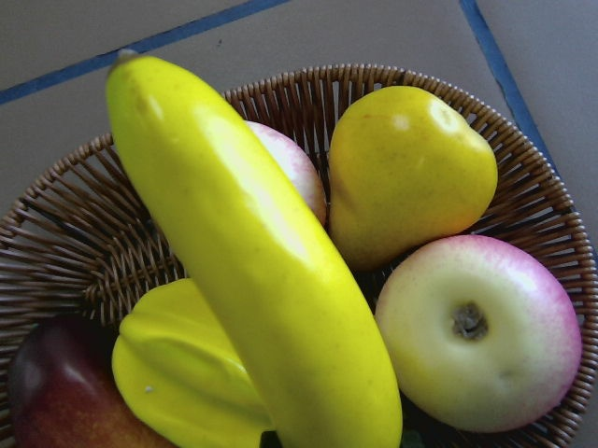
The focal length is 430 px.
<question>Is point (492, 132) out past 500 mm from the camera?</question>
<answer>no</answer>
<question>Which is nearest the camera out of point (105, 242) and point (499, 324)?</question>
<answer>point (499, 324)</answer>
<question>Distance from camera: which is greater, point (371, 53) or point (525, 268)?</question>
<answer>point (371, 53)</answer>
<question>What distance is point (379, 27) from the camera at?</question>
<answer>278 mm</answer>
<question>For this image, determine the depth of point (368, 230).</question>
<answer>194 mm</answer>
<question>What's the as-the-crow-flies distance from point (499, 324) to point (368, 230)?</question>
<answer>65 mm</answer>
